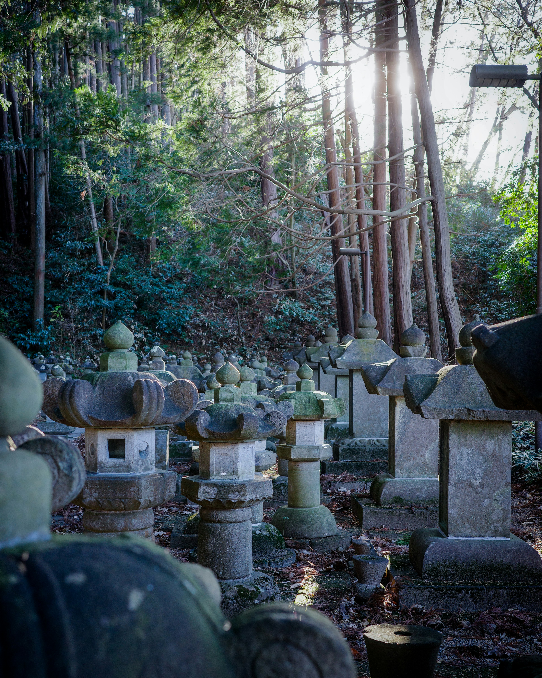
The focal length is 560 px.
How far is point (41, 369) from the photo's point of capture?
1230cm

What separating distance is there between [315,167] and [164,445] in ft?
43.4

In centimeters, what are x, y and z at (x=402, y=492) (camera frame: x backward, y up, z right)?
(-570, -155, 133)

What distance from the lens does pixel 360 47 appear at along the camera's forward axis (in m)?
8.12

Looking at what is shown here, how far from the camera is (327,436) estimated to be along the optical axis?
28.6 feet

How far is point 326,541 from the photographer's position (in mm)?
5148

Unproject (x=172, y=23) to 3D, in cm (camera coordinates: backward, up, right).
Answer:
(-987, 554, -173)

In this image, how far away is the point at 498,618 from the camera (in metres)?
3.52

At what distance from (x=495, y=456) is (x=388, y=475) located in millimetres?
2094

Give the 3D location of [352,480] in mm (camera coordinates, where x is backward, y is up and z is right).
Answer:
(-7316, -1847, 1065)

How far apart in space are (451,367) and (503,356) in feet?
8.18

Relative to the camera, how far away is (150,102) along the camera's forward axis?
21875 millimetres

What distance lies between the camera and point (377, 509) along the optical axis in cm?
565

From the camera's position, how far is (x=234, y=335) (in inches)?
842

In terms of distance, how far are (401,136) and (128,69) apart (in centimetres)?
1997

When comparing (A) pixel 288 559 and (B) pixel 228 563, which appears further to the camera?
(A) pixel 288 559

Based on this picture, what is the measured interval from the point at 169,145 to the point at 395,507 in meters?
11.8

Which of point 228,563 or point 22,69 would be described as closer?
point 228,563

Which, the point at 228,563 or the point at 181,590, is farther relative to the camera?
the point at 228,563

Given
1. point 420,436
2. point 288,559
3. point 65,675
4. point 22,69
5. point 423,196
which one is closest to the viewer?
point 65,675

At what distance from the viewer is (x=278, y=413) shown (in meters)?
3.90

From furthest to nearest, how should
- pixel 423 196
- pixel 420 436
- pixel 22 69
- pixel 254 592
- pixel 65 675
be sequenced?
1. pixel 22 69
2. pixel 423 196
3. pixel 420 436
4. pixel 254 592
5. pixel 65 675

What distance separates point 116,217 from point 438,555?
2026 centimetres
